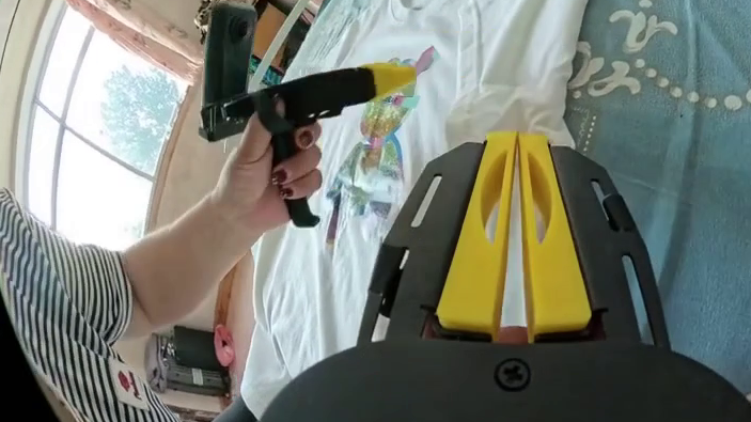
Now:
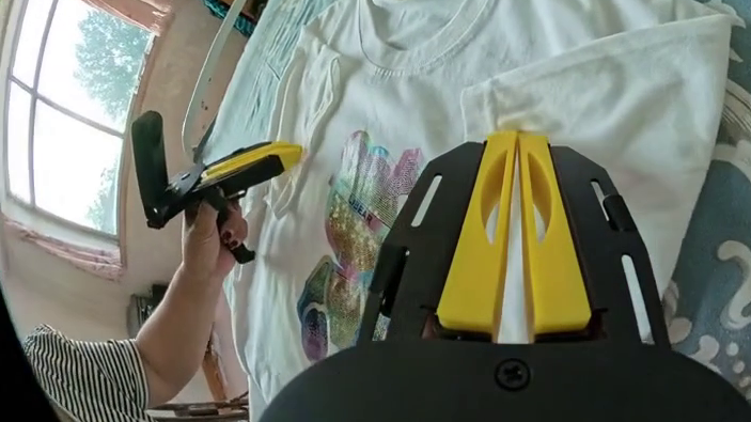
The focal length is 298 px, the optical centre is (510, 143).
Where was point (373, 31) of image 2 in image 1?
[402, 6]
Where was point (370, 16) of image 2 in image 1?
[399, 0]
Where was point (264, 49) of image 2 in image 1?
[307, 63]
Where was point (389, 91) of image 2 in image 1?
[413, 29]
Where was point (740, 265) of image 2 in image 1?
[626, 18]
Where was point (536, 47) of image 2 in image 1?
out of view
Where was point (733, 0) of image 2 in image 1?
out of view
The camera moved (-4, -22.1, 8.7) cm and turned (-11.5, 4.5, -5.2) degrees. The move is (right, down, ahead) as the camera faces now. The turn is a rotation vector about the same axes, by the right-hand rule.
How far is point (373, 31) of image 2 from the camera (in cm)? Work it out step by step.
In image 1: (402, 6)
Lens distortion: too large to triangulate
Depth ≈ 32.1 cm
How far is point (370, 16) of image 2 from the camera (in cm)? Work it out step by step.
In image 1: (399, 0)
Lens distortion: too large to triangulate
Depth ≈ 32.9 cm
